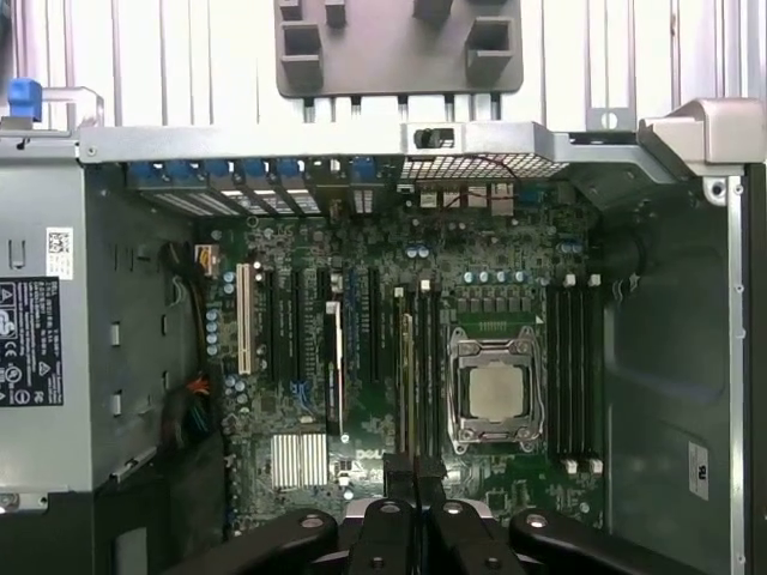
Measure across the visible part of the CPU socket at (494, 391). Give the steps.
Actual span ~ 8.1 cm
Edges: (492, 340), (496, 440)
Span in the image = sqrt((496 - 492)**2 + (440 - 340)**2) = 100 px
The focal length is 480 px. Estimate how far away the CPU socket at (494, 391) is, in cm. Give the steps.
Depth = focal length * actual span / span in the image = 480 * 8.1 / 100 = 38.9 cm
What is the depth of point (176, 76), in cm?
39.6
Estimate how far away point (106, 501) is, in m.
0.238
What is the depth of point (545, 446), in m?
0.385
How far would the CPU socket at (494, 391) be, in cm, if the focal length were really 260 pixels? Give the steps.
Depth = focal length * actual span / span in the image = 260 * 8.1 / 100 = 21.1 cm
